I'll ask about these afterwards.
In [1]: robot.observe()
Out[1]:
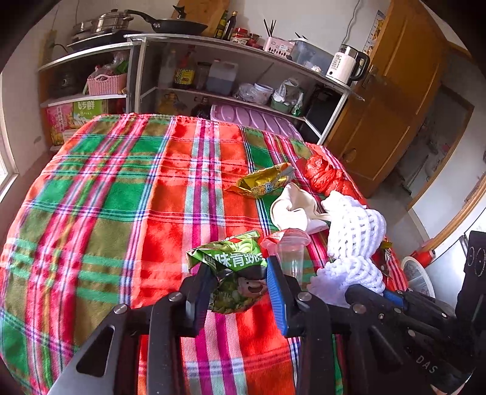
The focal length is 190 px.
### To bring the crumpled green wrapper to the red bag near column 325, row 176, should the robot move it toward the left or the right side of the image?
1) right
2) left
1

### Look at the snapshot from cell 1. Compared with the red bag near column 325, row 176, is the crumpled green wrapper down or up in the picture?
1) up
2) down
2

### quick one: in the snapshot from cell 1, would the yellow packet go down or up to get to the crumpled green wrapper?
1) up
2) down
2

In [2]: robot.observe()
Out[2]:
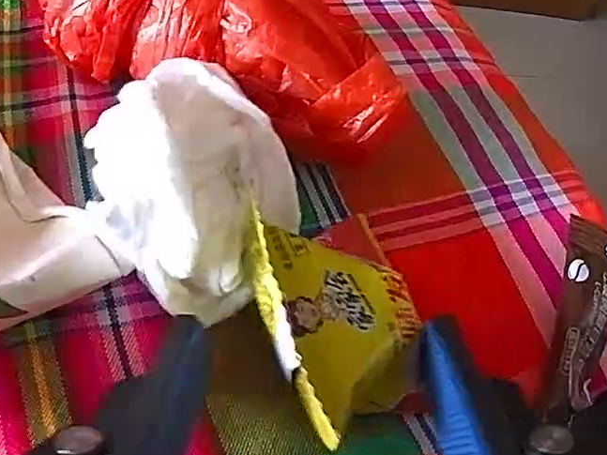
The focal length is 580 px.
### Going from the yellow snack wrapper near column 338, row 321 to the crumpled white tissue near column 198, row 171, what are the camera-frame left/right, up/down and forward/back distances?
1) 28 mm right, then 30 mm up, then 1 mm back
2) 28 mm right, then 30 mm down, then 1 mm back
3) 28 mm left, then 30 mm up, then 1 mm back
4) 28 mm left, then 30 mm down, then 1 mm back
3

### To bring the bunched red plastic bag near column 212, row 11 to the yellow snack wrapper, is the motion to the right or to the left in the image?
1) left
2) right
2

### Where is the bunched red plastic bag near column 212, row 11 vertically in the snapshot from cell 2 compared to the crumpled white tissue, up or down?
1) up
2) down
1

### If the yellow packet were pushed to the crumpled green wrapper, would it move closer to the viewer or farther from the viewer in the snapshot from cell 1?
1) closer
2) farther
1

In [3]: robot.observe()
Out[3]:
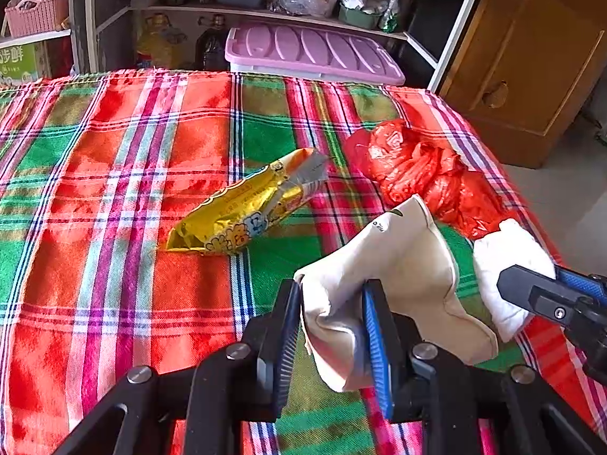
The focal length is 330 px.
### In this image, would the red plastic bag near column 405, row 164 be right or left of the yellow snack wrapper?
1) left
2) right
2

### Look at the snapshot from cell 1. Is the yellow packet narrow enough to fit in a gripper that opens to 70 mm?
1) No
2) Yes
2

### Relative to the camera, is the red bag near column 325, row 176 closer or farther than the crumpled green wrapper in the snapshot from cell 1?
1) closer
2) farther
2

